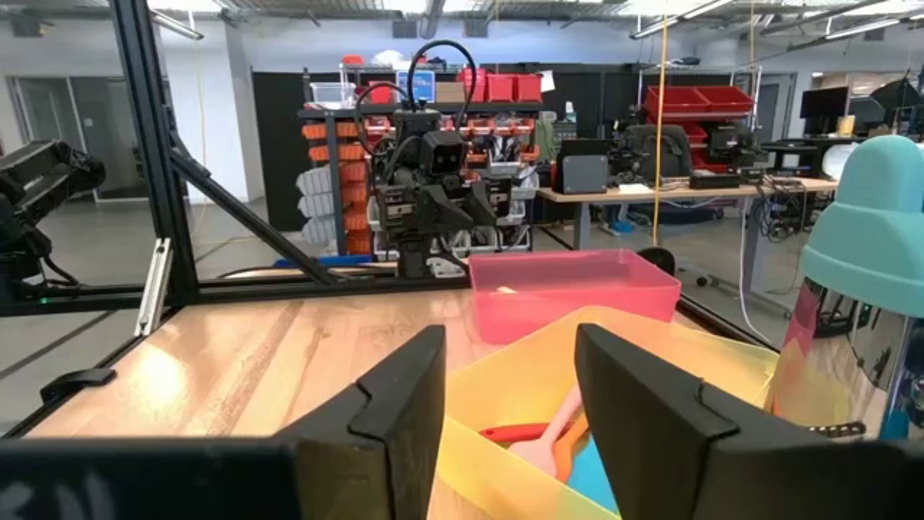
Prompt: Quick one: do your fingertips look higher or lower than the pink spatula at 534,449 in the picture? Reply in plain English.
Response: The fingertips are higher in the picture.

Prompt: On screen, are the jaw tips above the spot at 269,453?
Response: Yes.

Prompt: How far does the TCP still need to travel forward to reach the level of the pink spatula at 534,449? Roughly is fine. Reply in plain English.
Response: I'd say 19 centimeters.

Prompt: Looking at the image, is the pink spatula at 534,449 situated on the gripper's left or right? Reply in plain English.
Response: Right, I think.

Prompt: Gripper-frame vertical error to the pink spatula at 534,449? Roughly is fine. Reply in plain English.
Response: A correction of 21 centimeters down.

